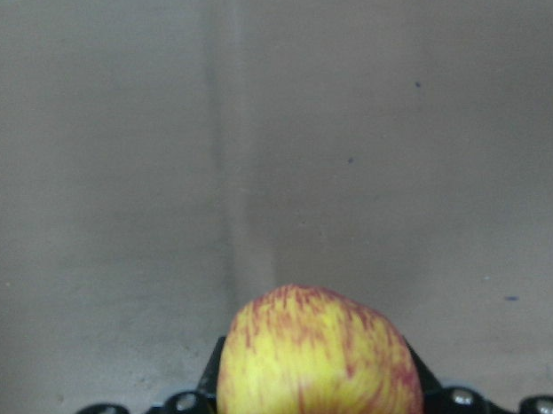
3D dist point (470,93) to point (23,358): 24.5 centimetres.
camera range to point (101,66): 19.3 centimetres.
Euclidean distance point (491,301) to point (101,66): 21.4 centimetres.
